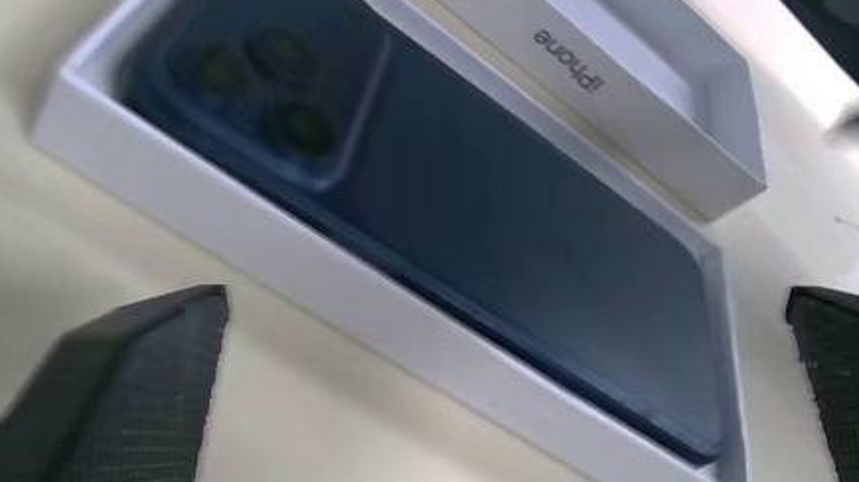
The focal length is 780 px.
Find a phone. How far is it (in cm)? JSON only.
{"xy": [269, 72], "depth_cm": 16.3}
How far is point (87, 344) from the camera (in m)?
0.074
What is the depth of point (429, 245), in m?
0.164
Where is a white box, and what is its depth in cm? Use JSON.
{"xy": [85, 127], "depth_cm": 14.0}
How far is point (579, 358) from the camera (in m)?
0.176
